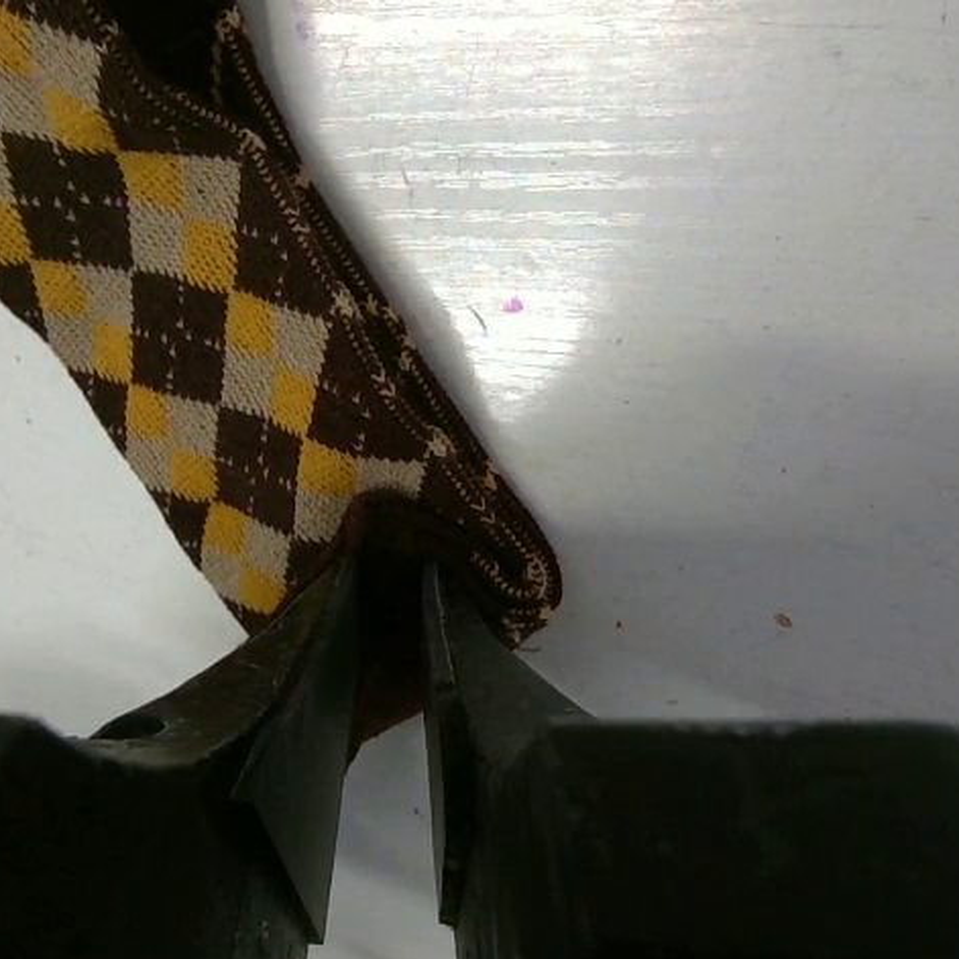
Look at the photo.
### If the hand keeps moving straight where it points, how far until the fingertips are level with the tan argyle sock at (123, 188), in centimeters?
4.7 cm

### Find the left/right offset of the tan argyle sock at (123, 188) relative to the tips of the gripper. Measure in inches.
left by 1.8 in

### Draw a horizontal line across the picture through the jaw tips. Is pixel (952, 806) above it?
no

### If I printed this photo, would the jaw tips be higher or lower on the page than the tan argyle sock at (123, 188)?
lower

